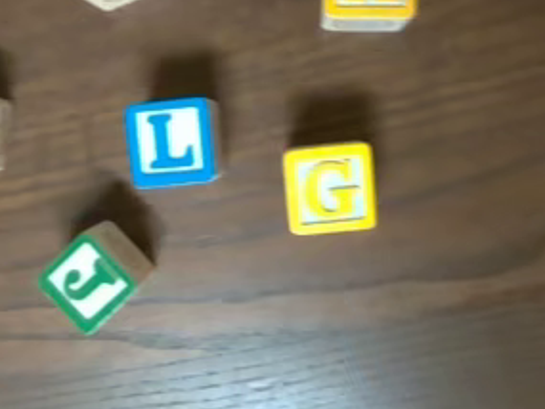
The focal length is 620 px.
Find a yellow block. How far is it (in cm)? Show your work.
Pixel: (329, 172)
Opposite edges: (326, 146), (334, 232)
Span in the image = √((334 - 326)² + (232 - 146)²) = 86 px
Physical span ≈ 3.0 cm
Depth = focal length × physical span / span in the image = 620 × 3.0 / 86 = 21.6 cm
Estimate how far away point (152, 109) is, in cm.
22.1
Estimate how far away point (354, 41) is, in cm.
23.7
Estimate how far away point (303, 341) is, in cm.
26.0
